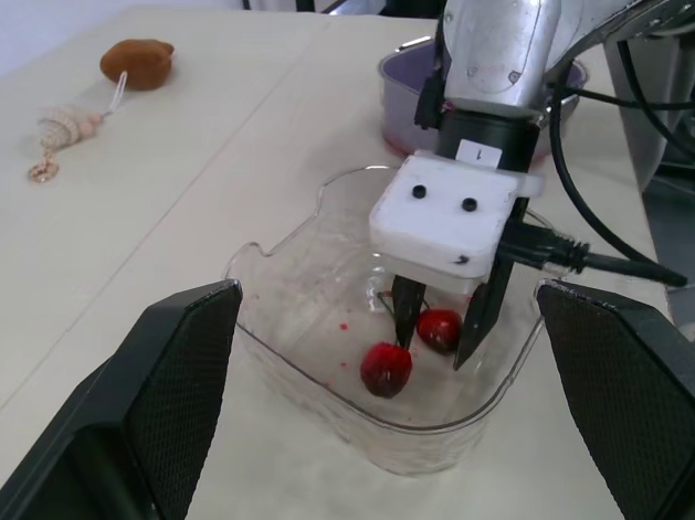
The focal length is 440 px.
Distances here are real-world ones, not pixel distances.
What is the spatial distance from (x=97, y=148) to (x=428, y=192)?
0.42m

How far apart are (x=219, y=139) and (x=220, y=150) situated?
2.2cm

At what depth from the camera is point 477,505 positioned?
0.21 meters

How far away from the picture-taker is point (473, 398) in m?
0.24

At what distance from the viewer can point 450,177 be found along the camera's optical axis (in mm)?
161

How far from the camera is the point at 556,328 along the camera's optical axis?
92 mm

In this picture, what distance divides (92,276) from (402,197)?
0.27 metres

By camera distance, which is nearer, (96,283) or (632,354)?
(632,354)

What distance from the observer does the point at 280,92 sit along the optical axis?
0.51 m

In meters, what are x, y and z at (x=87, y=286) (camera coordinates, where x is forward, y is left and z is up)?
(0.316, 0.190, -0.019)

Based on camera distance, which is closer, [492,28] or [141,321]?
[141,321]

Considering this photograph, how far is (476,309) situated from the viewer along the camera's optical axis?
22.2cm

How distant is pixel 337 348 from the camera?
269 mm

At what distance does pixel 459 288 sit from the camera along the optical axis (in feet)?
0.50

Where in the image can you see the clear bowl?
(284,328)

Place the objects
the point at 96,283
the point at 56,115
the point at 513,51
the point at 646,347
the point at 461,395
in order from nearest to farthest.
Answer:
the point at 646,347 < the point at 513,51 < the point at 461,395 < the point at 96,283 < the point at 56,115

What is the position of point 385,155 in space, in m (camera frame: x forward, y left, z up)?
(0.410, -0.035, 0.099)

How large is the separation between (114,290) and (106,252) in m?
0.05
